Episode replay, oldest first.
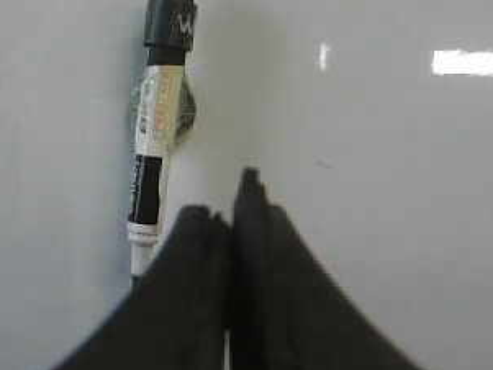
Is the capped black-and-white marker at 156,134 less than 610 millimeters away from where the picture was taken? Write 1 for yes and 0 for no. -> 1
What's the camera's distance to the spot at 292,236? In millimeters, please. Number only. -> 111
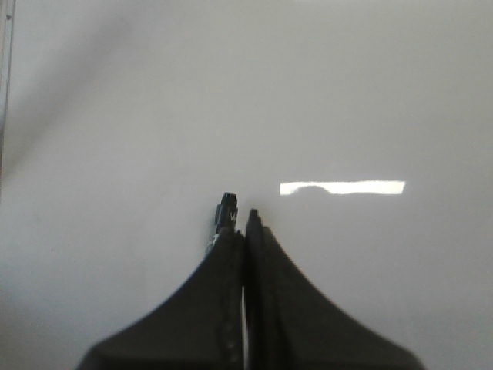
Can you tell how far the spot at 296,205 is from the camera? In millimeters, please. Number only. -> 396
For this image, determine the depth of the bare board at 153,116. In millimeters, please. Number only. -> 415
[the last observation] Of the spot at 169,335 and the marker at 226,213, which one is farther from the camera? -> marker at 226,213
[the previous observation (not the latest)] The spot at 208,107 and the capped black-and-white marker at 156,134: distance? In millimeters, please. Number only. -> 37
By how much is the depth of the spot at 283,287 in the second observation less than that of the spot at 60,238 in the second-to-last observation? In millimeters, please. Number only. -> 279
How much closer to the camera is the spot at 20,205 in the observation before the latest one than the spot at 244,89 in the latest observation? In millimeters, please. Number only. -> 55
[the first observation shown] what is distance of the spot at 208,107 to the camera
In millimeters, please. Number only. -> 359
